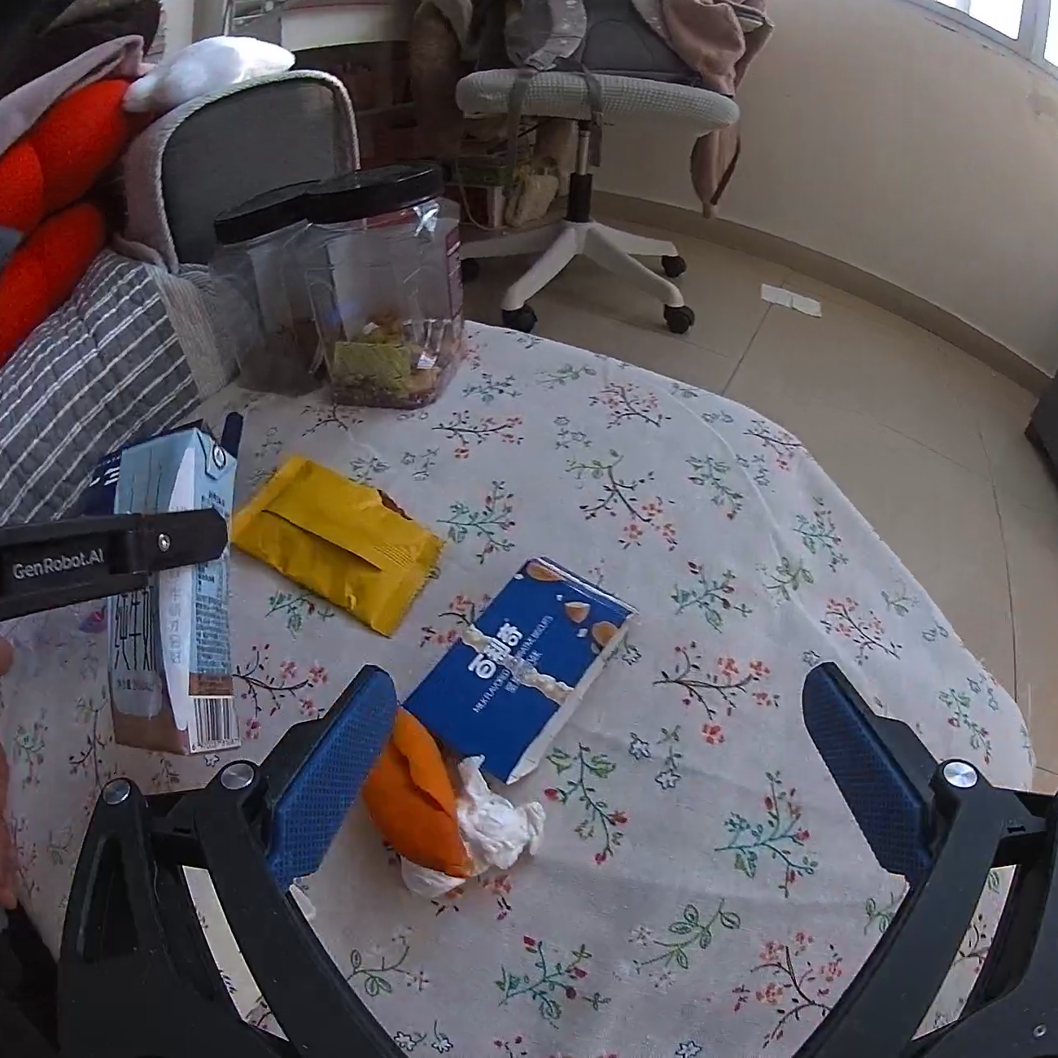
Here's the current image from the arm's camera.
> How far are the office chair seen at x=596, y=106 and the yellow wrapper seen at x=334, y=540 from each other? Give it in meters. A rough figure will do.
0.73 m
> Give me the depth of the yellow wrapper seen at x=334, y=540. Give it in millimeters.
238 mm
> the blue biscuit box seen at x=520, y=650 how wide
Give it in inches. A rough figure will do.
2 in
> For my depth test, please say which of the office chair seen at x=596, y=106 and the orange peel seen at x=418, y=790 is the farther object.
the office chair
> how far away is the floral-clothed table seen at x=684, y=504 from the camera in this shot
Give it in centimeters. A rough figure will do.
30 cm
